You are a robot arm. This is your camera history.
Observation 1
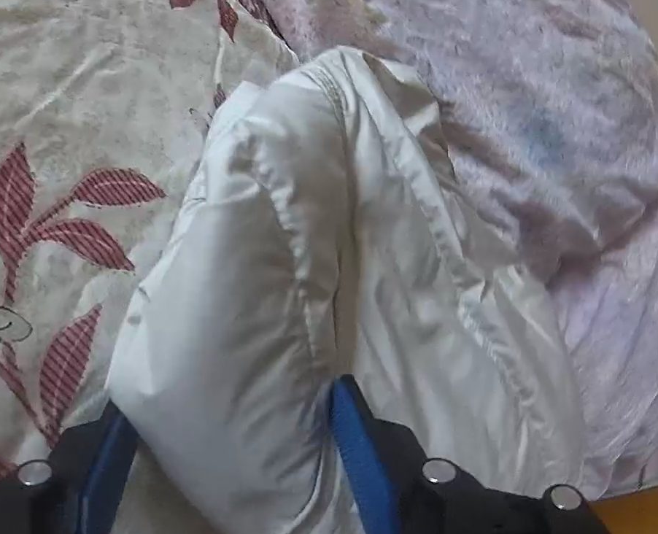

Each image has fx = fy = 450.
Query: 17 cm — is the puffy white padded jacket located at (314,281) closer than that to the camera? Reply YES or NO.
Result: YES
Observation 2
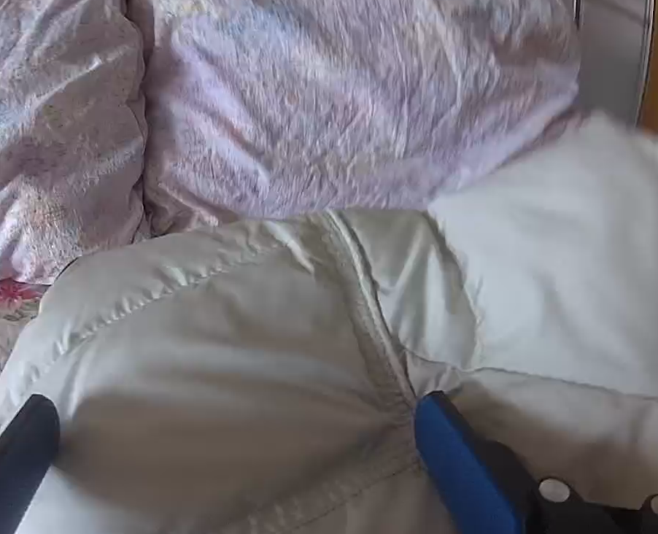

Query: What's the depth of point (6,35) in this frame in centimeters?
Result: Estimated at 25.9 cm.
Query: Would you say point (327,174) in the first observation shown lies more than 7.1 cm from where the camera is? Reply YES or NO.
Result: YES
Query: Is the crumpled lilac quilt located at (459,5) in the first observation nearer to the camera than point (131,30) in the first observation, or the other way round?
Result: Going with point (131,30) in the first observation.
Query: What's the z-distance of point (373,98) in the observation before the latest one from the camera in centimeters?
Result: 17.3 cm from the camera.
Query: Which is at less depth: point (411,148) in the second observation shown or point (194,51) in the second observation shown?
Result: I'd say point (194,51) in the second observation shown.
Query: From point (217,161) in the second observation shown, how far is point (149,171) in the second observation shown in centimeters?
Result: Around 5.9 cm, point to point.
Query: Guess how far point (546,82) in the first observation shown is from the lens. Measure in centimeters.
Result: About 32.2 cm from the camera.
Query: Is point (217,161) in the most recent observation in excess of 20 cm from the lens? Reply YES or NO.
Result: YES
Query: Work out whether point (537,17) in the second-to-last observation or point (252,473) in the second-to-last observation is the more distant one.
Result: Point (537,17) in the second-to-last observation is farther.
